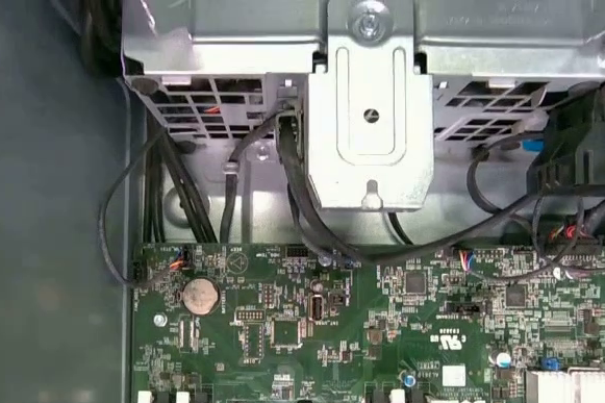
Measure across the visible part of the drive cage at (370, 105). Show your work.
Real size ≈ 19.2 cm
Edge pixels: (146, 105), (556, 105)
Size in the image = 556 - 146 = 410 px
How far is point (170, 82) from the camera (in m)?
0.168
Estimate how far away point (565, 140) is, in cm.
17.5
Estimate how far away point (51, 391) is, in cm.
15.6
